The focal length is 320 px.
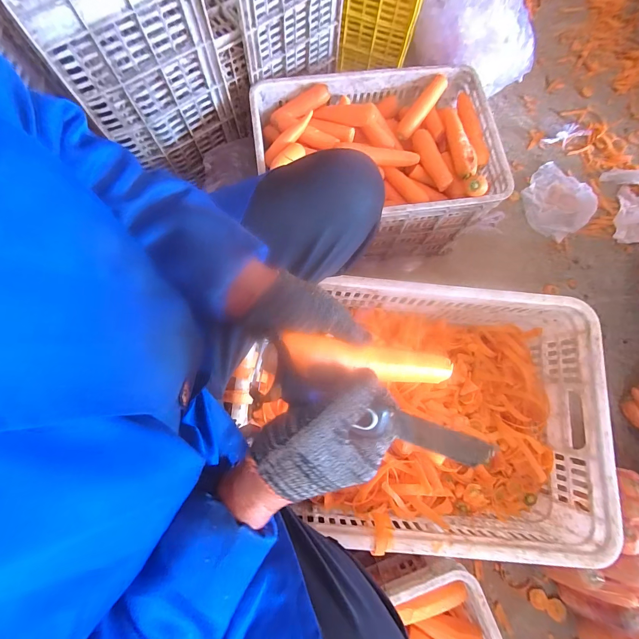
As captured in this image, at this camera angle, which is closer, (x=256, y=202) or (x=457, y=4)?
(x=256, y=202)

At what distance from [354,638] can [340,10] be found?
1.07 m

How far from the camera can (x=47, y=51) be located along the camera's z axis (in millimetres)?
492

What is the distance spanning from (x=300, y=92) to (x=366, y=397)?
0.76 meters

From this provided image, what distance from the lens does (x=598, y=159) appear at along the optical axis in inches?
40.88

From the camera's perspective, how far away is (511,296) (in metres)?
0.57

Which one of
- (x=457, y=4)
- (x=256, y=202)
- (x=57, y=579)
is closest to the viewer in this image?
(x=57, y=579)

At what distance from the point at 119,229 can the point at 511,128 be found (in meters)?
1.25

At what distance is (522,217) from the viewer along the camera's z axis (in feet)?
3.21

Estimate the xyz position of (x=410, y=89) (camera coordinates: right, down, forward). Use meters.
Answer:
(0.218, -0.553, 0.776)

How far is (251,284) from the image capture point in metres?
0.31

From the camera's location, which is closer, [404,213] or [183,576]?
[183,576]

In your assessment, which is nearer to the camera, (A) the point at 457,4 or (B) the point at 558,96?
(A) the point at 457,4

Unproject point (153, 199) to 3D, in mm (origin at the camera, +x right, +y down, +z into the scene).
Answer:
(-151, -109, 295)

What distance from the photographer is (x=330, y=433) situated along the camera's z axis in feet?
0.75

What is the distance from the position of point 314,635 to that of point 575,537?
497 mm

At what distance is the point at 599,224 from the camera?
993mm

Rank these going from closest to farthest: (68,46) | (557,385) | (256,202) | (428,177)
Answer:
(256,202) < (68,46) < (557,385) < (428,177)

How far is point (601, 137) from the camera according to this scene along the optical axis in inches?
40.91

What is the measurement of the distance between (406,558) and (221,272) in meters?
0.62

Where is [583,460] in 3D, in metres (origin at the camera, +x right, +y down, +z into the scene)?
(0.462, 0.247, 0.565)

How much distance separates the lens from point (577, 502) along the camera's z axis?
0.57 metres

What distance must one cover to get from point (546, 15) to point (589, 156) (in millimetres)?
549
